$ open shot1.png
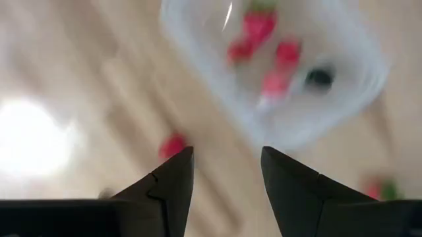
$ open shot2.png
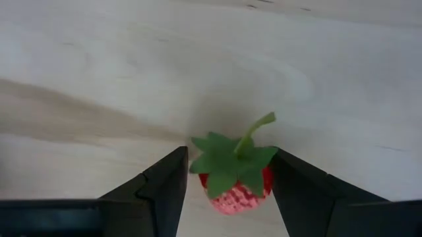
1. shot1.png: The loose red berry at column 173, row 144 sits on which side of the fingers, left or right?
Left
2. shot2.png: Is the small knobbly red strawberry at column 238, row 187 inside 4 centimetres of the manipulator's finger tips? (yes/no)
Yes
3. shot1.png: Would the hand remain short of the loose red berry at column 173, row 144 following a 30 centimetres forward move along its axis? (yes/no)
No
